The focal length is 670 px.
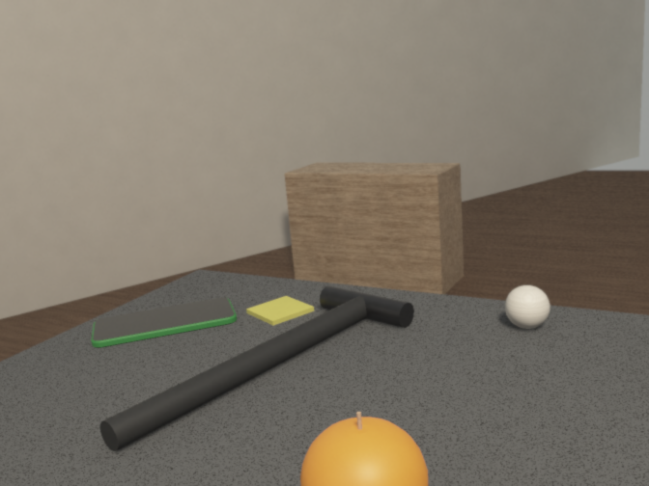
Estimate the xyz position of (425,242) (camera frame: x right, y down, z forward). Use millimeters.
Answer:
(384, -2, 2527)

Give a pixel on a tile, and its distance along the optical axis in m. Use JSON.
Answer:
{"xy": [279, 310], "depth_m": 0.754}

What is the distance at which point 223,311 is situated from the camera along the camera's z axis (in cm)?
75.5

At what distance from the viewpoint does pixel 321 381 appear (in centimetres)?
58.8

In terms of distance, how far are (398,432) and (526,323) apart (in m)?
0.303

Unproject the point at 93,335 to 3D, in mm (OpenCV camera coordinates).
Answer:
(-249, 99, 722)

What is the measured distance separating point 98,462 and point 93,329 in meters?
0.269

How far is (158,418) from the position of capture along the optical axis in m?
0.521

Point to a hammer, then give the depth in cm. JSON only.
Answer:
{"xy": [253, 363], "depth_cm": 59.2}

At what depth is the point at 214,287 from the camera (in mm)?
868

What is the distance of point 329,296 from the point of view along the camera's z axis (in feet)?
2.422

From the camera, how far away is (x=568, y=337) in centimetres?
63.1

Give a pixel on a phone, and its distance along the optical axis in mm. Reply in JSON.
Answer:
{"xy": [162, 322], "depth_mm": 739}

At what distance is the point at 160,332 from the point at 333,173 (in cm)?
198.3

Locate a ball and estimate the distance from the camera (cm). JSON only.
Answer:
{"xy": [527, 307], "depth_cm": 63.5}

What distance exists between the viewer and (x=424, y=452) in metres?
0.469

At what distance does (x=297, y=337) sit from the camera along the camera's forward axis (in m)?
0.634
